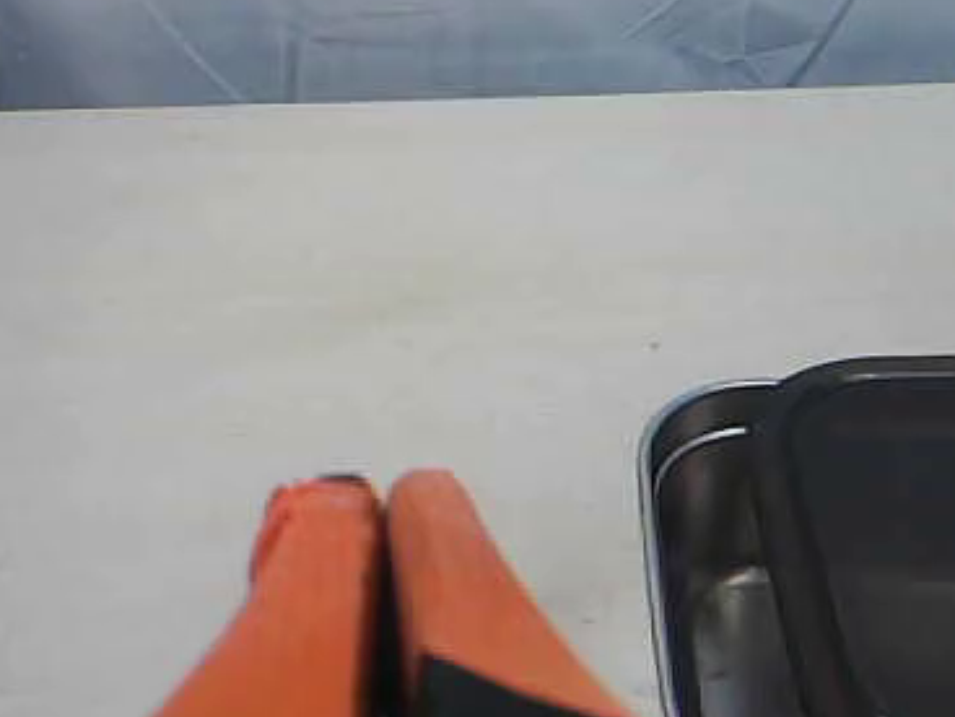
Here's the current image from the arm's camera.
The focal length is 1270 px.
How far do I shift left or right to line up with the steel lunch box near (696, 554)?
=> 91 mm to the right.
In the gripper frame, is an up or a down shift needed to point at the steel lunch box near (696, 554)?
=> Down.
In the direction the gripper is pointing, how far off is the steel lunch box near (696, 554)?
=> 207 mm.
